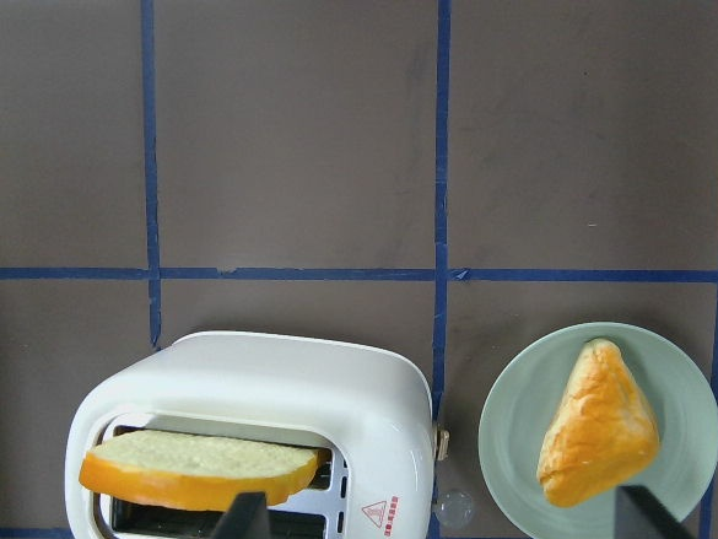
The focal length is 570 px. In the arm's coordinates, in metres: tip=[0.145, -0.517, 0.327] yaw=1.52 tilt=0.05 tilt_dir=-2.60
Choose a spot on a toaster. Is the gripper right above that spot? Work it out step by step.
Toaster: at (352, 402)
Going straight down, the gripper lands at: (422, 344)
Error right in the picture ~ -0.042 m
Error up in the picture ~ -0.012 m
Picture right, in the arm's axes = (cos(yaw), sin(yaw)) = (cos(1.52), sin(1.52)) = (0.051, 0.999)
Picture up, in the arm's axes = (-sin(yaw), cos(yaw)) = (-0.999, 0.051)
Move = error right * picture right + error up * picture up = -0.042 * (0.051, 0.999) + (-0.012) * (-0.999, 0.051) = (0.010, -0.043) m
New position = tip + move = (0.145, -0.517) + (0.010, -0.043) = (0.155, -0.560) m
Distance to move = sqrt(0.010**2 + (-0.043)**2) = 0.044 m
Lined up (within 0.02 m)? 0.044 >= 0.02, so no
